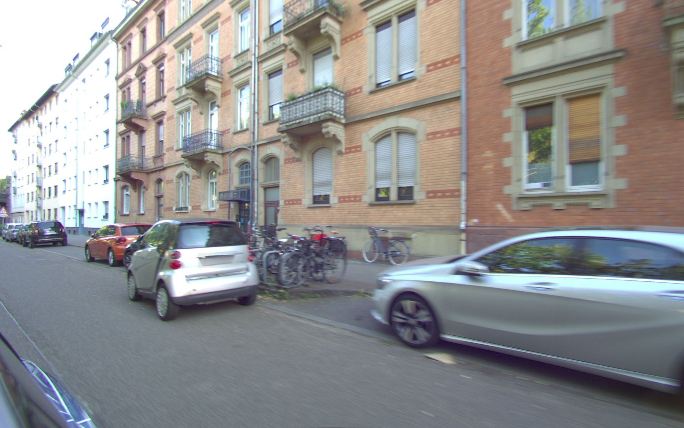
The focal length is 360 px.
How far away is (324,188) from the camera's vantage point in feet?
43.7

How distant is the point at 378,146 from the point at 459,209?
3497 millimetres

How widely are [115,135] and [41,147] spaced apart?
96.9ft

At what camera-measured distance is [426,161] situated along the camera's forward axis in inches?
406

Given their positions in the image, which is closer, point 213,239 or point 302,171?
point 213,239

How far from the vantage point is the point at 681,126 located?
22.1ft

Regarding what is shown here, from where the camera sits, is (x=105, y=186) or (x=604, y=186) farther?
(x=105, y=186)

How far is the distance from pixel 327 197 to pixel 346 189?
1.78 m

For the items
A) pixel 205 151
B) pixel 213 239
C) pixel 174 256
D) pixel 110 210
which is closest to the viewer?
pixel 174 256

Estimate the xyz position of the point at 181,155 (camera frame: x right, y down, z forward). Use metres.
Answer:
(-9.07, -3.25, 20.81)

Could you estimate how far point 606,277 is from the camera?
3082mm

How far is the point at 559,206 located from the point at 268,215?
11.1 m

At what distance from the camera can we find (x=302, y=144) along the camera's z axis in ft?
45.4

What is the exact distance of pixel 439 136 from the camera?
10.0 m

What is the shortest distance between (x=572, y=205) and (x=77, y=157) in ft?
140

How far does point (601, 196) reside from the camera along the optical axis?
24.7 ft

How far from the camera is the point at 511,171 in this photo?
8.76 meters

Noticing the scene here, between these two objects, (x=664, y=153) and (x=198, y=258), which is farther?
(x=664, y=153)

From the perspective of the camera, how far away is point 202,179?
754 inches

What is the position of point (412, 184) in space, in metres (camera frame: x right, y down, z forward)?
(2.31, -0.85, 10.83)

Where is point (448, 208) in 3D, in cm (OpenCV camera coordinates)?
(309, -12, 980)

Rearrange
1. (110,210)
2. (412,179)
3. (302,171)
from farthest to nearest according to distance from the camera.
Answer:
(110,210)
(302,171)
(412,179)

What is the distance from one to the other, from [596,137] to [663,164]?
51.0 inches
